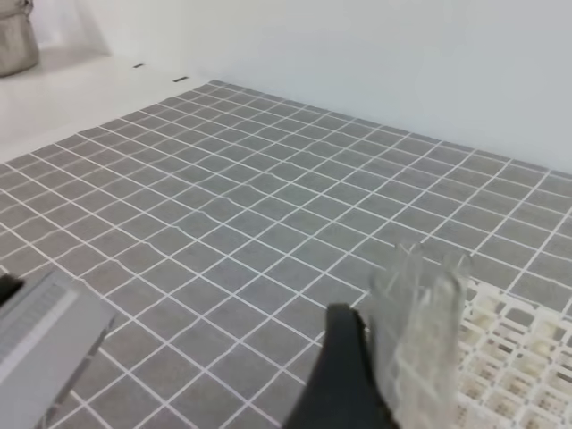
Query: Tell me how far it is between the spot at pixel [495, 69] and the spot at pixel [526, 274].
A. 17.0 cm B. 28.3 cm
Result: B.
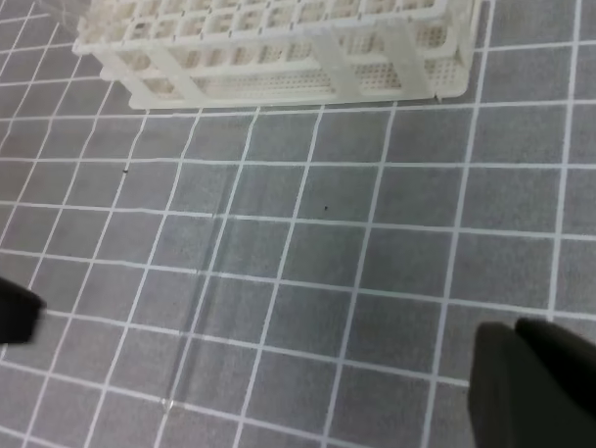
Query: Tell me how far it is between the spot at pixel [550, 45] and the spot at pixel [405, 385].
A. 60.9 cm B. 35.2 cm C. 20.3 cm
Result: C.
